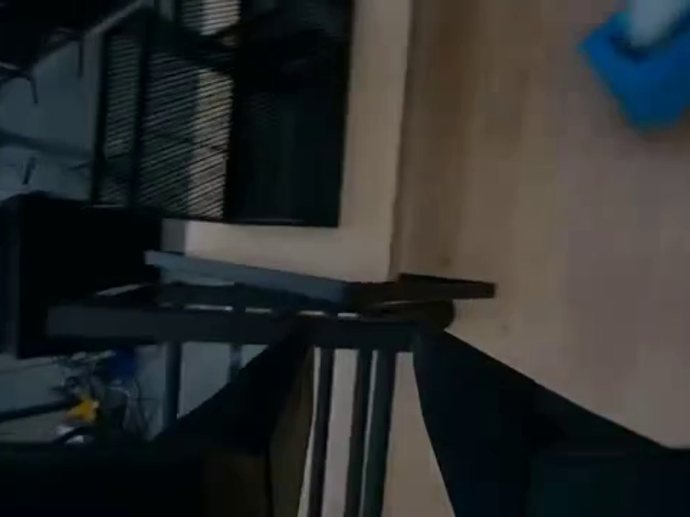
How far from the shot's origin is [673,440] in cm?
29.7

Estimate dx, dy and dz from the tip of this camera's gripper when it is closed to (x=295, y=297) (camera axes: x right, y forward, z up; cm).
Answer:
(-3.1, 14.3, -0.1)

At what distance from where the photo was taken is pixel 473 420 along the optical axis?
7.5 cm

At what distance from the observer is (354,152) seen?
269 millimetres

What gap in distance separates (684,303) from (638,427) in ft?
0.28

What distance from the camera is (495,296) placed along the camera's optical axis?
1.219ft

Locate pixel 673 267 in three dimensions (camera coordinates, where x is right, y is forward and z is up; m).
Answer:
(0.204, 0.300, -0.006)

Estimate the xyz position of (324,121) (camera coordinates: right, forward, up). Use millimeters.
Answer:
(-13, 278, 82)

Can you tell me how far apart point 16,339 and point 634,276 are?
74.73 inches

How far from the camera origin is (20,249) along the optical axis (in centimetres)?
160.5

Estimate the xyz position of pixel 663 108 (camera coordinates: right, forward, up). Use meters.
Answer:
(0.189, 0.286, 0.089)

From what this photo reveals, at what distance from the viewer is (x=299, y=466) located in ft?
0.27

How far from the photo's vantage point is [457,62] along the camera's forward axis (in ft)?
1.30

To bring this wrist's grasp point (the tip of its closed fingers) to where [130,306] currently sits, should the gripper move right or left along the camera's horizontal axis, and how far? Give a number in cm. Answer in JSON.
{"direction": "left", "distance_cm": 11.8}

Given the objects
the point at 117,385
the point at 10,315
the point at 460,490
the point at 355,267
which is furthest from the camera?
the point at 117,385

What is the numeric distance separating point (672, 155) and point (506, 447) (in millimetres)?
313

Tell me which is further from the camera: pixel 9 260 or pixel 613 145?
pixel 9 260

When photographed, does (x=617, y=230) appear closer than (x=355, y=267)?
No

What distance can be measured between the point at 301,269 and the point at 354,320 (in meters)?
0.06

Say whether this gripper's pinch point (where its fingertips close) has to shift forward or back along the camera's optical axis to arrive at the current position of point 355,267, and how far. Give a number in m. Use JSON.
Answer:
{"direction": "forward", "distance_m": 0.155}

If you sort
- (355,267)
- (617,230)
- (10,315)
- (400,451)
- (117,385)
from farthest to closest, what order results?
(117,385)
(10,315)
(400,451)
(617,230)
(355,267)

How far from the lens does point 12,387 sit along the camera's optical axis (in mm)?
2882

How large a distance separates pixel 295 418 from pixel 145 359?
2.24 meters

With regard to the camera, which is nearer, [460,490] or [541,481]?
[541,481]

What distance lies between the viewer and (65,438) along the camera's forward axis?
191.8cm

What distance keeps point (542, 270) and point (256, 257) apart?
8.20 inches

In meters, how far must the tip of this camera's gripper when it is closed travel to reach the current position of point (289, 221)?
0.19
